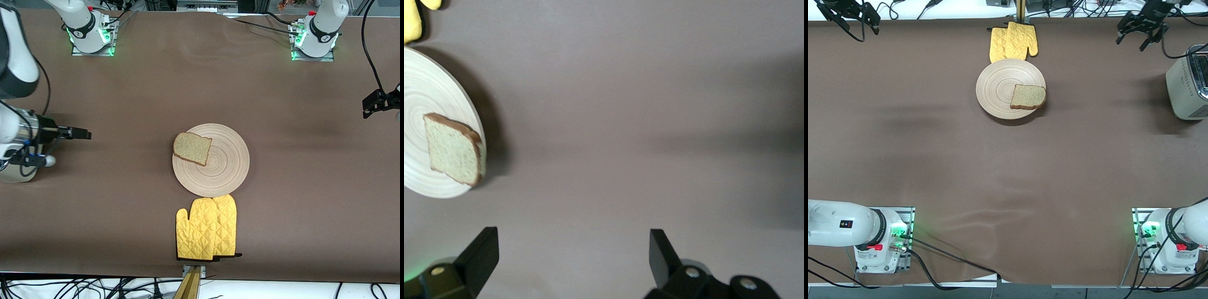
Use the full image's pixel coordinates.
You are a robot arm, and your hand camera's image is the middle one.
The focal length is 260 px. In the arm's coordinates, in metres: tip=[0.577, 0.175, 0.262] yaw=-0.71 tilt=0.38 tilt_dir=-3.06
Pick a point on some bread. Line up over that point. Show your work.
Bread: pixel (454, 149)
Going straight down, the gripper lands at: (630, 118)
Offset right in the picture ≈ -0.299 m
Offset up in the picture ≈ -0.065 m
Picture right, in the arm's axes = (cos(yaw), sin(yaw)) = (cos(-0.71), sin(-0.71)) = (0.758, -0.652)
Picture up, in the arm's axes = (-sin(yaw), cos(yaw)) = (0.652, 0.758)
Move = offset right × picture right + offset up × picture up = -0.299 × (0.758, -0.652) + (-0.065) × (0.652, 0.758) = (-0.269, 0.146) m
New position = tip + move = (0.577, 0.175) + (-0.269, 0.146) = (0.308, 0.321) m
Distance to move = √((-0.269)² + 0.146²) = 0.306 m
Lined up before moving (within 0.02 m)? 0.306 ≥ 0.02, so no
